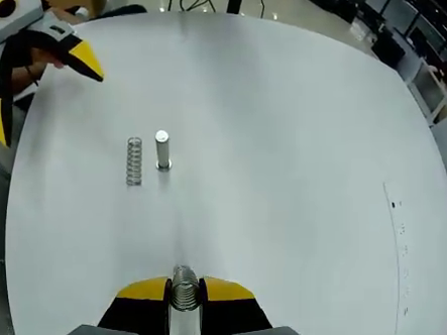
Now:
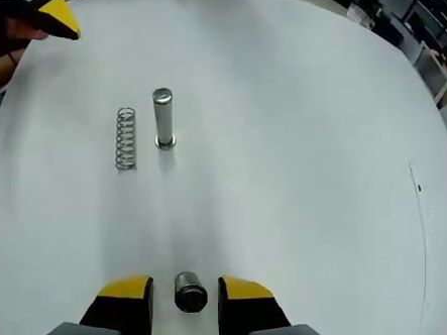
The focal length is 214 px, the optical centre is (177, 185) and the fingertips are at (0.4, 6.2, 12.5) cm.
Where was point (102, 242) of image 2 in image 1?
[113, 244]
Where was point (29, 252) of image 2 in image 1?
[53, 252]
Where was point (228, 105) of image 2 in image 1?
[216, 134]
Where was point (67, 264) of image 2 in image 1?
[84, 264]
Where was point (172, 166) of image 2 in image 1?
[169, 185]
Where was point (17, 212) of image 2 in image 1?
[43, 216]
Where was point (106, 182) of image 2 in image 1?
[117, 195]
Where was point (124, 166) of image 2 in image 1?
[132, 182]
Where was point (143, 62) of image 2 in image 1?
[149, 93]
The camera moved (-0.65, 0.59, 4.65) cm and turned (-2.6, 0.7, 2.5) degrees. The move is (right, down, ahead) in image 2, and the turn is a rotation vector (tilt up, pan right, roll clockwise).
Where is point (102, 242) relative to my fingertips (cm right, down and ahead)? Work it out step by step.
In image 1: (113, 244)
Lens distortion: too large to triangulate
Estimated depth ≈ 14.7 cm
Right of the camera ≈ -5.6 cm
Down from the camera ≈ 4.2 cm
From the fingertips = (right, down, depth) − fingertips = (-5.6, 4.2, 14.7) − (0.4, 6.2, 12.5) = (-6.0, -2.0, 2.2) cm
Is that point where the fingertips would close? no
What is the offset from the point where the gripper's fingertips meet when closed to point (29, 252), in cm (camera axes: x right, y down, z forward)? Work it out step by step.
In image 1: (53, 252)
Lens distortion: too large to triangulate
Estimated depth ≈ 14.1 cm
Right of the camera ≈ -12.4 cm
Down from the camera ≈ 5.6 cm
From the fingertips = (right, down, depth) − fingertips = (-12.4, 5.6, 14.1) − (0.4, 6.2, 12.5) = (-12.8, -0.6, 1.6) cm
Is that point where the fingertips would close? no
